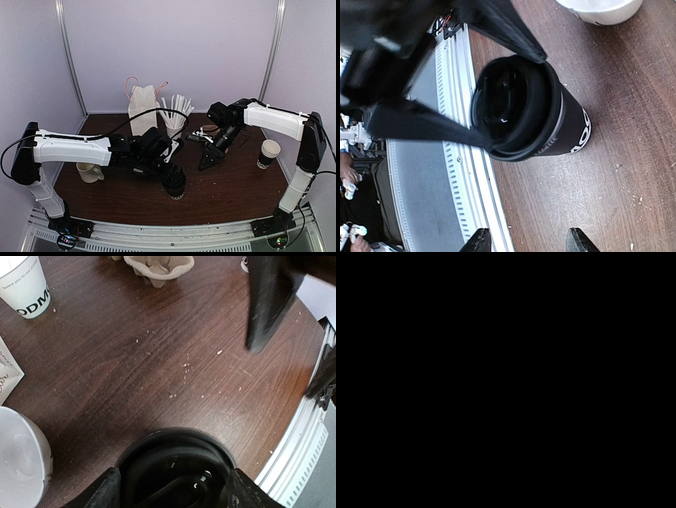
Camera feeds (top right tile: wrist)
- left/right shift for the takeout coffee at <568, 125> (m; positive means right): 0.031
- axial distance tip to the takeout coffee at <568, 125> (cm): 7.5
